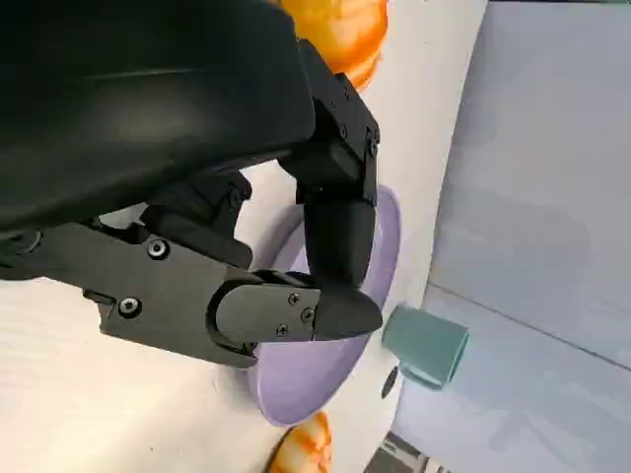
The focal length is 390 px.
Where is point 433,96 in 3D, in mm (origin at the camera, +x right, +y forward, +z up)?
(117, 404, 149)

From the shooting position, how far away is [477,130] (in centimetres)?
49.7

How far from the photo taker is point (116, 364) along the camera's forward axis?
18.1 centimetres

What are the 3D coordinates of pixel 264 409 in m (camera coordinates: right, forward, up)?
(-0.039, 0.267, -0.119)

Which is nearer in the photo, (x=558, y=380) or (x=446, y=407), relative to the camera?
(x=558, y=380)

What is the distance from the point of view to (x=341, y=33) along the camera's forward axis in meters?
0.179

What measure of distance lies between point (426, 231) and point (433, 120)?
16.0 centimetres

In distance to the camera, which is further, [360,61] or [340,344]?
[340,344]

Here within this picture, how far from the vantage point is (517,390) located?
579 mm

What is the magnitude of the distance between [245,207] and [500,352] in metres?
0.513

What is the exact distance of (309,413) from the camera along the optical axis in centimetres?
32.7

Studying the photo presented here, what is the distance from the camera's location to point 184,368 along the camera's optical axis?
223mm

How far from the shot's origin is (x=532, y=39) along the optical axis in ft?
1.411

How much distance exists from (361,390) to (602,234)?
0.356 metres

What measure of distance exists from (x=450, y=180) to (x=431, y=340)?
0.724 feet

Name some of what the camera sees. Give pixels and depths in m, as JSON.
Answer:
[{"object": "plate", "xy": [385, 237], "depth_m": 0.356}]

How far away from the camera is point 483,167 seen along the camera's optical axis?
19.99 inches

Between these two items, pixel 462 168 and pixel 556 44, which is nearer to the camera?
pixel 556 44
